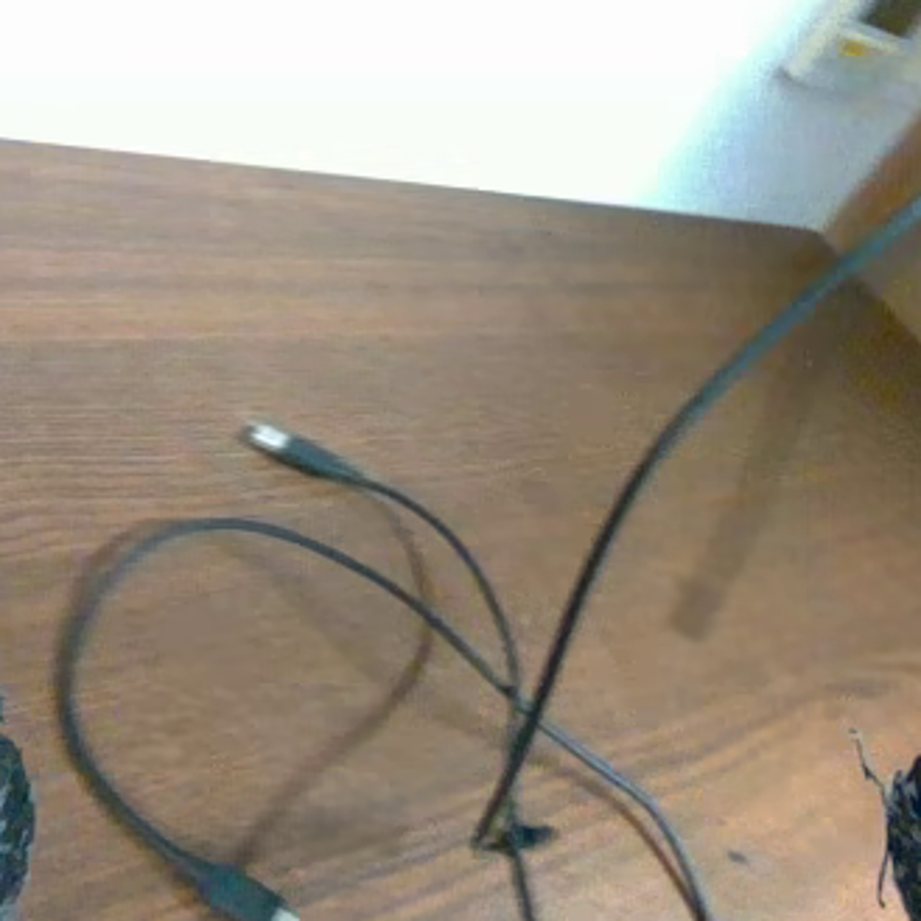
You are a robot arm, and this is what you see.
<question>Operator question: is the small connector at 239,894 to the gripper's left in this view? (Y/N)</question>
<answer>Y.</answer>
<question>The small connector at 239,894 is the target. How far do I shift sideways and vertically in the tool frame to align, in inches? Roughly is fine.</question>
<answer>3 to the left and 7 down</answer>
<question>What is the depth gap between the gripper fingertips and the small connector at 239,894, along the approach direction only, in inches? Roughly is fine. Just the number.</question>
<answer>5</answer>
